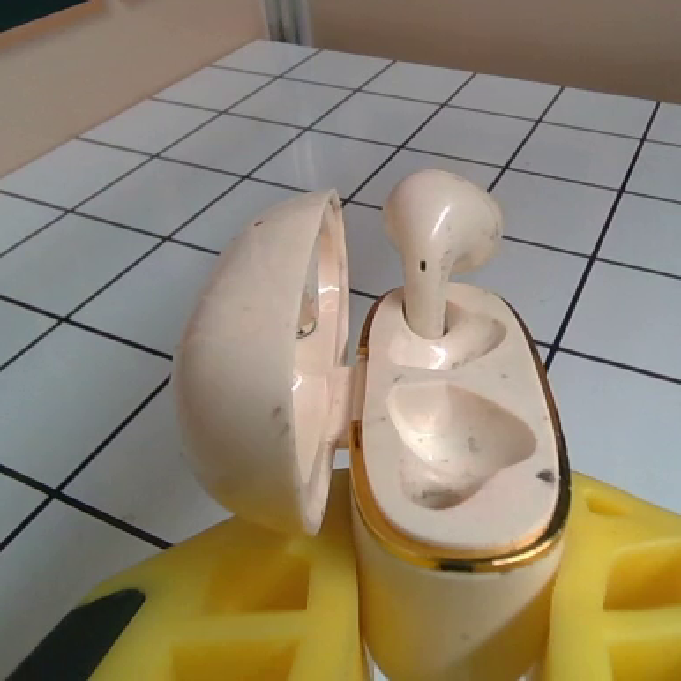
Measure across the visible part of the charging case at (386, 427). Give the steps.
Physical span ≈ 4.6 cm
Edge pixels: (222, 257), (547, 593)
Span in the image = √((547 - 222)² + (593 - 257)²) = 467 px
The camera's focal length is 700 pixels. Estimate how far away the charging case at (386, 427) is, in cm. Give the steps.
Depth = focal length · physical span / span in the image = 700 · 4.6 / 467 = 6.9 cm
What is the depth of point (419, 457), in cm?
7.1
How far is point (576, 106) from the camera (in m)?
0.703
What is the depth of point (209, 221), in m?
0.543
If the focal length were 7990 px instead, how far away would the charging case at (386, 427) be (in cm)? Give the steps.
Depth = focal length · physical span / span in the image = 7990 · 4.6 / 467 = 78.7 cm
